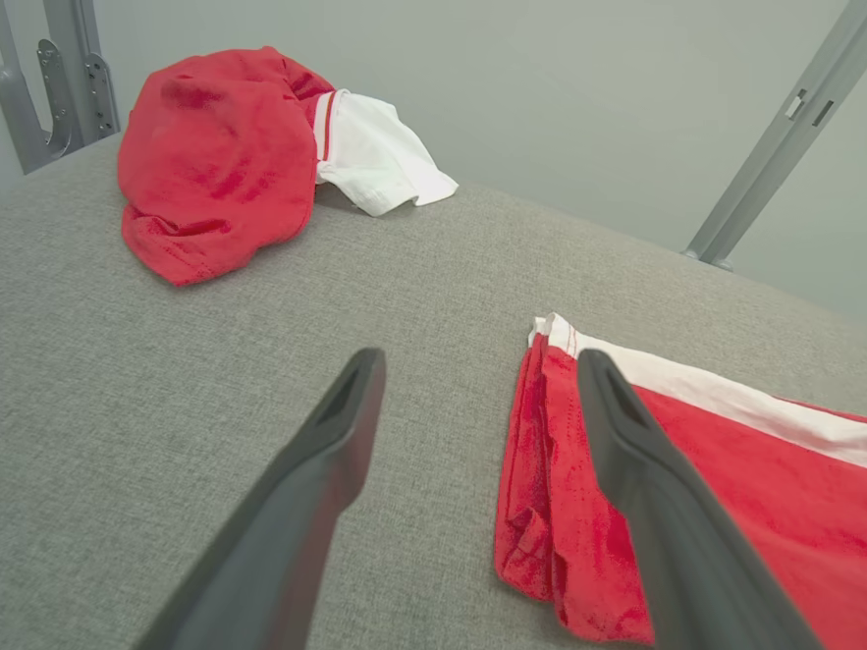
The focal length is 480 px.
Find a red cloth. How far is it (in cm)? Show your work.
Pixel: (219, 150)
Edge pixels: (121, 147), (314, 183)
Apparent size = sqrt((314 - 121)^2 + (183 - 147)^2) = 196 px
Physical size: about 12.0 cm
Depth = focal length * physical size / apparent size = 480 * 12.0 / 196 = 29.4 cm
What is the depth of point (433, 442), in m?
0.210
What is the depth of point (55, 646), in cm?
13.5
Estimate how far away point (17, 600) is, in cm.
13.9
